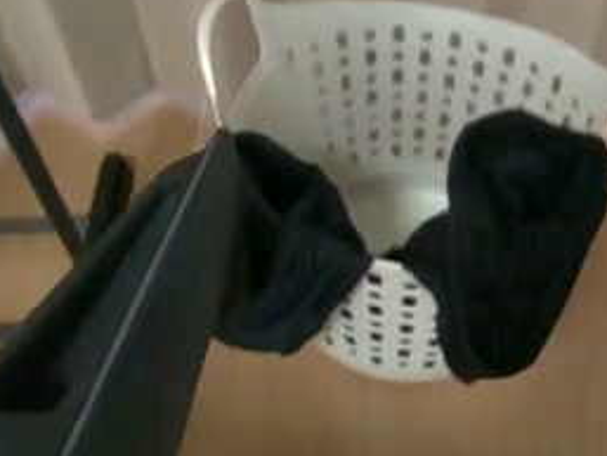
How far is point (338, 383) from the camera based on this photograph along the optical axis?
951 millimetres

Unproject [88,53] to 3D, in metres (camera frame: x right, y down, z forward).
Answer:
(-0.284, -0.241, 1.125)

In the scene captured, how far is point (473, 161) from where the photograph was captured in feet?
2.177

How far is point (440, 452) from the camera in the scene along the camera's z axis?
890 mm

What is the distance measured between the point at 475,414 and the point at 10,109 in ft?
1.960

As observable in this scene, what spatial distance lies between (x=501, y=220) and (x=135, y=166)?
0.679 meters

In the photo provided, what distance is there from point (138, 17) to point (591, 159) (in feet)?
2.388

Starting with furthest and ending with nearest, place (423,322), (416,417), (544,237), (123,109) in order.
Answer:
(123,109) → (416,417) → (423,322) → (544,237)

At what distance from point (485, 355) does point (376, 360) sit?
0.941 feet

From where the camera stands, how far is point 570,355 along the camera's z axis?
3.103ft

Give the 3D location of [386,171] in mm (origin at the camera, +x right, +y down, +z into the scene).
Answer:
(120, -81, 1084)

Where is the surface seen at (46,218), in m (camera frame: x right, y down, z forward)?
(-0.334, -0.014, 1.122)

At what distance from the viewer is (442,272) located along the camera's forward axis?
64.7cm

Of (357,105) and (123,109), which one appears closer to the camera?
(357,105)

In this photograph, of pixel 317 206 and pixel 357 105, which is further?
pixel 357 105

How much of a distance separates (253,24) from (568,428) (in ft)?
1.933

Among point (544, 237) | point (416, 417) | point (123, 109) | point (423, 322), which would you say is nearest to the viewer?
point (544, 237)

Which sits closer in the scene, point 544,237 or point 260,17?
point 544,237

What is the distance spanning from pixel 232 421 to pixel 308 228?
349mm

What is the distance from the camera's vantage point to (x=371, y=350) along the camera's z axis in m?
0.855

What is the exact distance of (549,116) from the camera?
888 mm

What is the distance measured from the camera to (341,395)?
94.2cm

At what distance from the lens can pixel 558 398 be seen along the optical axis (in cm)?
91.3
